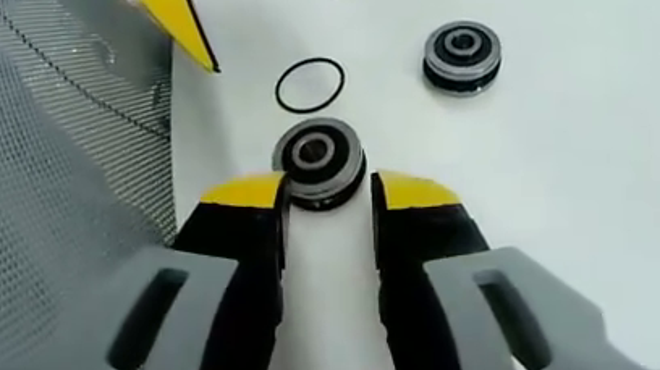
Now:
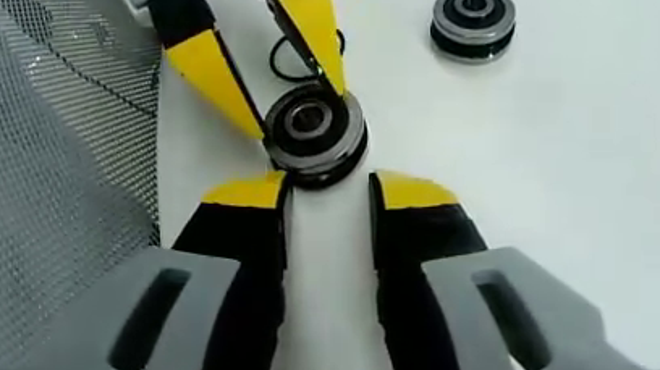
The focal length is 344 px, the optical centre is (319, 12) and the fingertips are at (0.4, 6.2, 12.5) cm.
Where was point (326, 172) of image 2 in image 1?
[328, 197]
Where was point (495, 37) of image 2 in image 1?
[483, 73]
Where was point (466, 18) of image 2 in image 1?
[455, 56]
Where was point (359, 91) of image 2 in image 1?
[357, 125]
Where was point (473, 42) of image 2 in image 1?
[461, 79]
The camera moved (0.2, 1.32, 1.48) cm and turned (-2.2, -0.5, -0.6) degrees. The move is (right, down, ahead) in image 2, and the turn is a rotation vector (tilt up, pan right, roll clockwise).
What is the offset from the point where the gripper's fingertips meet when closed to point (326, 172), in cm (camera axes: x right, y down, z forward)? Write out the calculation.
In image 1: (328, 197)
Lens distortion: too large to triangulate
Depth by eye ~ 11.8 cm
Right of the camera ~ 0.2 cm
Down from the camera ~ 6.0 cm
Offset = (right, down, depth) - fingertips = (0.2, 6.0, 11.8) - (0.4, 6.2, 12.5) = (-0.2, -0.2, -0.7) cm
Between the fingers? yes
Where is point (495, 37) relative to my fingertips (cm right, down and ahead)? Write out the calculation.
In image 1: (483, 73)
Lens distortion: too large to triangulate
Depth by eye ~ 14.0 cm
Right of the camera ~ 7.9 cm
Down from the camera ~ 1.2 cm
Offset = (right, down, depth) - fingertips = (7.9, 1.2, 14.0) - (0.4, 6.2, 12.5) = (7.5, -5.0, 1.5) cm
Between the fingers? no
